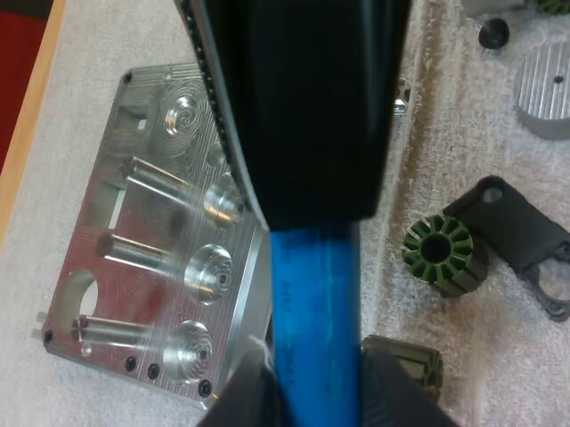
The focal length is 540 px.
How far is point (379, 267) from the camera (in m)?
0.347
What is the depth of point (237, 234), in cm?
34.6
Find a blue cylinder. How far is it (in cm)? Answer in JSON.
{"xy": [316, 311], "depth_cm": 8.1}
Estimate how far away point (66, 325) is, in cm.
40.9
